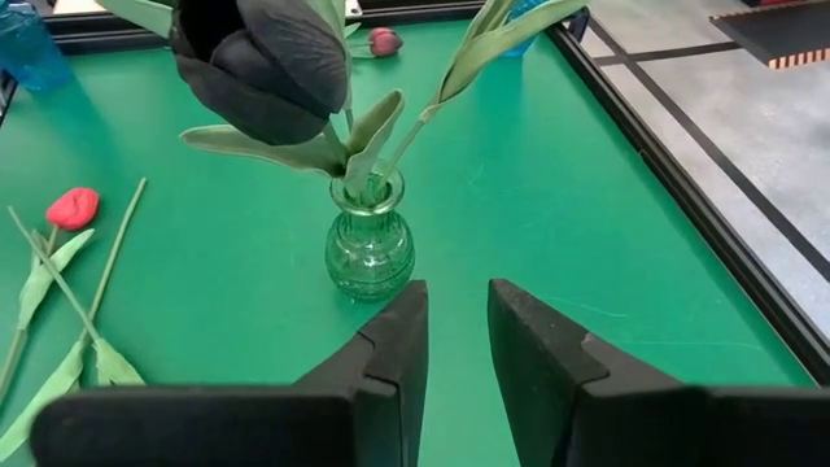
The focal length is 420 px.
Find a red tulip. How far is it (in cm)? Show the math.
Pixel: (73, 209)
Endpoints: (63, 196), (87, 223)
Apparent size = sqrt((87 - 63)^2 + (223 - 196)^2) = 36 px
True size: about 3.5 cm
Distance = focal length * true size / apparent size = 420 * 3.5 / 36 = 40.8 cm
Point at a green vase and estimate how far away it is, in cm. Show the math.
Pixel: (370, 247)
Endpoints: (327, 238), (408, 226)
Apparent size = sqrt((408 - 327)^2 + (238 - 226)^2) = 82 px
True size: about 6.5 cm
Distance = focal length * true size / apparent size = 420 * 6.5 / 82 = 33.3 cm
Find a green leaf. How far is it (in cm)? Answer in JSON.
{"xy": [217, 138], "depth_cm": 13.9}
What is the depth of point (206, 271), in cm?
38.7
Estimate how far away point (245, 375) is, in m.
0.336
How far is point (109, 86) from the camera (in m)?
0.525
